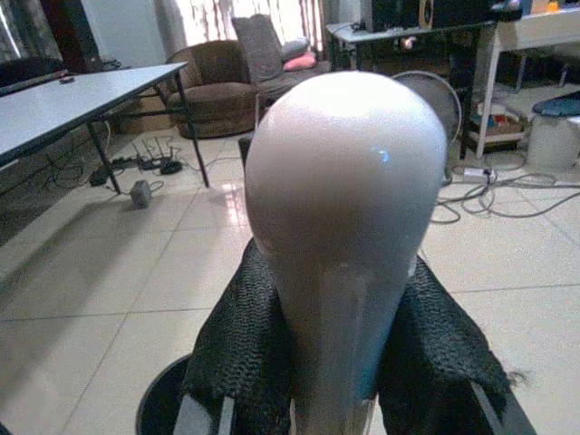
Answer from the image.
From the lens, pixel column 256, row 328 is about 6.1 centimetres away.
For pixel column 453, row 314 versus pixel column 169, row 371, closer to the camera is pixel column 453, row 314.
Pixel column 60, row 412 has a depth from the camera of 96.5 centimetres.
Measured from the camera, pixel column 409, row 94 is 6.3 centimetres away.
Pixel column 374, row 357 is at a depth of 6.6 centimetres.
Straight-line distance, pixel column 108, row 353 to pixel column 256, row 328: 124.2 centimetres.
The estimated depth of pixel column 108, row 353 from the camera is 110.8 centimetres.
